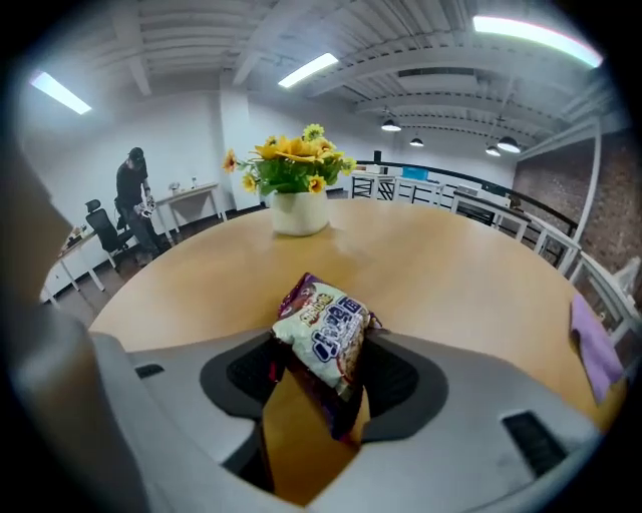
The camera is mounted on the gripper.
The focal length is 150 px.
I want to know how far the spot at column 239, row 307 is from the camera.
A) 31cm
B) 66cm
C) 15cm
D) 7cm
C)
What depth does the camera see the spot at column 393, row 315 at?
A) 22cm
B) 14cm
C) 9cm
B)
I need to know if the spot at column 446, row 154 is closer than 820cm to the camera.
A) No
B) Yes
B)
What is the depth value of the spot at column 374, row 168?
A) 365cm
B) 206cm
B)
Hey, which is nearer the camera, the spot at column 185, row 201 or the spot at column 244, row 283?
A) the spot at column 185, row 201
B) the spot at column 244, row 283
B)
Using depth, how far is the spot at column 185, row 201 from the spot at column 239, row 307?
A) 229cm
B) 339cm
B)
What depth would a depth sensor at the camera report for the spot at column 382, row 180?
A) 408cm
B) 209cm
B)
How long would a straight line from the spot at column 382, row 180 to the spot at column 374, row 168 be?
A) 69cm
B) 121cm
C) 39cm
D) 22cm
D)
